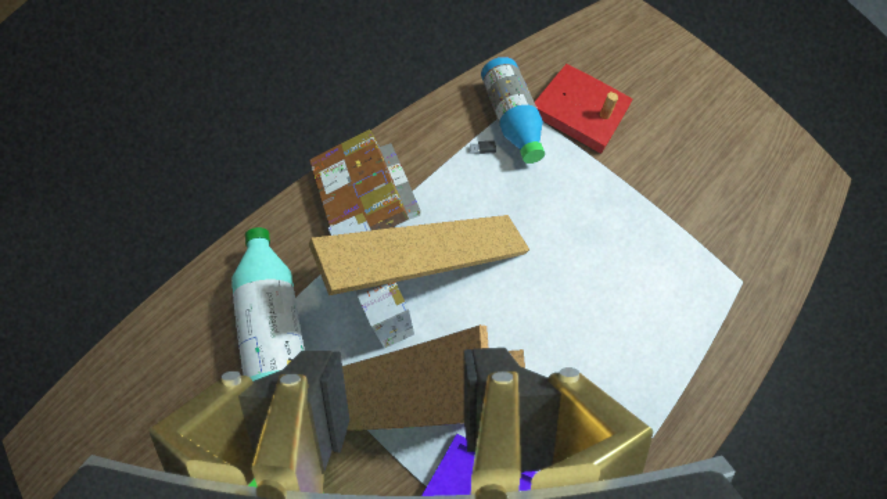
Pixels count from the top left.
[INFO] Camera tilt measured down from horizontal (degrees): 66
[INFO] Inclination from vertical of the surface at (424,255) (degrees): 58
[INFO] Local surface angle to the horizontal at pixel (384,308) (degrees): 0
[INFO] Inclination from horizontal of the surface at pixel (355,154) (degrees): 12
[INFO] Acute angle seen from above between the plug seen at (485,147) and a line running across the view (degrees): 5
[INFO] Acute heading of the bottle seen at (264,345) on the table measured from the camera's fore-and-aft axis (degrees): 17
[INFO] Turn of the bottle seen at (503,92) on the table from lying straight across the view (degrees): 78
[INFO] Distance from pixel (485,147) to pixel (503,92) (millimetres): 80
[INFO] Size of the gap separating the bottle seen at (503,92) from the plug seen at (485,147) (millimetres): 14
